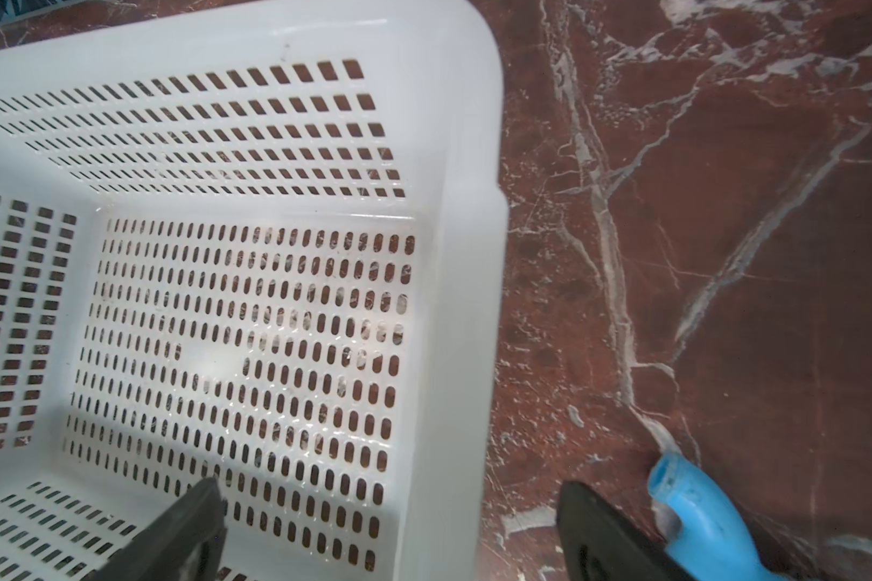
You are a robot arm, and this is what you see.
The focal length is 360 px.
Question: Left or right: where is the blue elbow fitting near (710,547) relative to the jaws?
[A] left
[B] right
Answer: [B]

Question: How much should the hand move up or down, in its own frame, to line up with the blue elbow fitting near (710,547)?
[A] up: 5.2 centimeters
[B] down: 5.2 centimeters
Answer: [B]

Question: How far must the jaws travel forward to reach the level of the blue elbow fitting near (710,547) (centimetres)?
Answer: 2.1 centimeters

